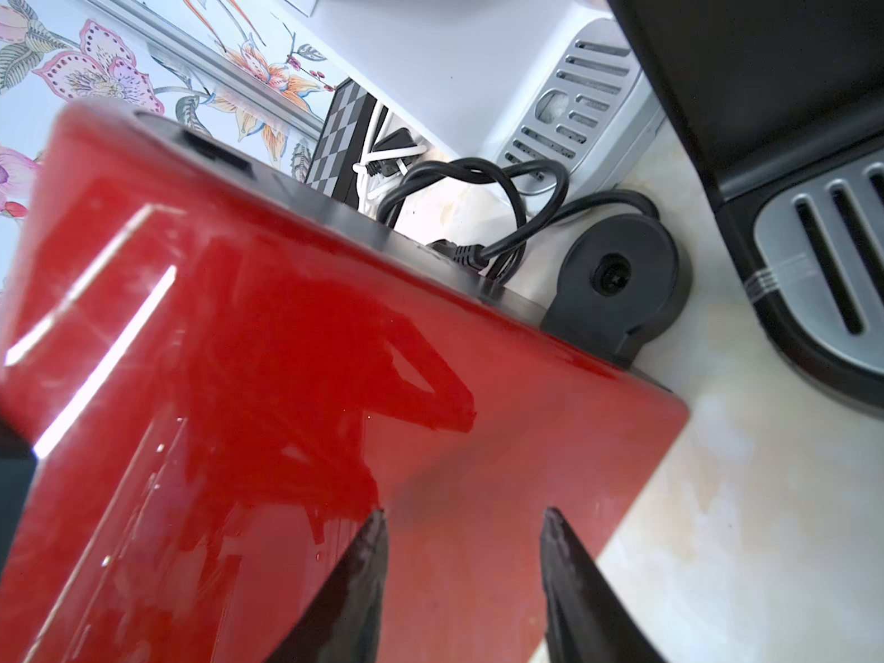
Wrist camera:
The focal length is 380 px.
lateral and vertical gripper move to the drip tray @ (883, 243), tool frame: Right: 12.3 cm, up: 5.8 cm.
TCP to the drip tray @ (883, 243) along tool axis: 4.7 cm.
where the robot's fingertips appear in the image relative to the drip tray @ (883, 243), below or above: Below.
